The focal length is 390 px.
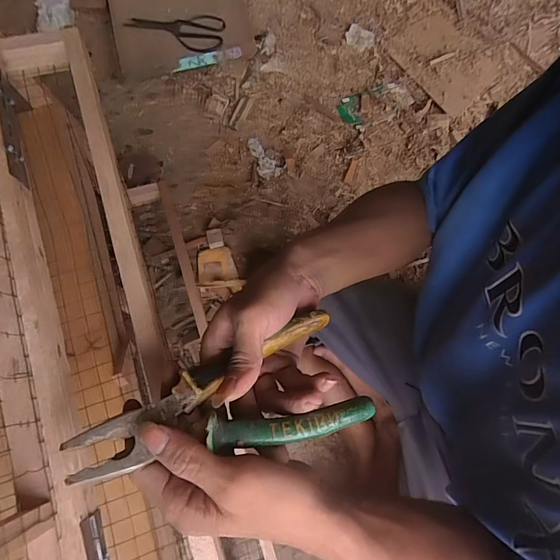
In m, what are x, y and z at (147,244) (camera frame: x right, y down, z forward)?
(-0.258, -0.069, 0.760)

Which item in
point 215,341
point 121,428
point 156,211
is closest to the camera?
point 121,428

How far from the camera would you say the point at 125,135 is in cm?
80.1

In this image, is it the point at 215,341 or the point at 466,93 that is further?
the point at 466,93

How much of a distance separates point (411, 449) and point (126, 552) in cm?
35.8

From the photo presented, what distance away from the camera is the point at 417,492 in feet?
1.516

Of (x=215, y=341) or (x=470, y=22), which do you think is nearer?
(x=215, y=341)

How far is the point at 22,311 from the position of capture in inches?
11.09

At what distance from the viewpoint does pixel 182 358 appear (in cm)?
70.7

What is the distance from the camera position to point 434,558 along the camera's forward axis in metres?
0.270

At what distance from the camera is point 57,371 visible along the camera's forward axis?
28.1 cm

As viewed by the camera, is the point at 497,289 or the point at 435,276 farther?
the point at 435,276

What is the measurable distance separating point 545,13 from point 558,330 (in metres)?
0.972

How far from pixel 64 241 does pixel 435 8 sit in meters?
0.954

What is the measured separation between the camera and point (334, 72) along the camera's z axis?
2.777 ft

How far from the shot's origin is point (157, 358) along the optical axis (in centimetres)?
31.5

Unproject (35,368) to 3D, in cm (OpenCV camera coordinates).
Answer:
(-17.1, 6.2, 27.2)

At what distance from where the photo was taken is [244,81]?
0.817 metres

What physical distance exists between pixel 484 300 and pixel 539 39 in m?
0.839

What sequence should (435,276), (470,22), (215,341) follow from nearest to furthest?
1. (215,341)
2. (435,276)
3. (470,22)

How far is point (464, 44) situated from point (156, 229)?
771 millimetres

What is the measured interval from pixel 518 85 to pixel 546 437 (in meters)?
0.846

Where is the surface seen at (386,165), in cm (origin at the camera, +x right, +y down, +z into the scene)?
(21.9, -23.6, 80.1)
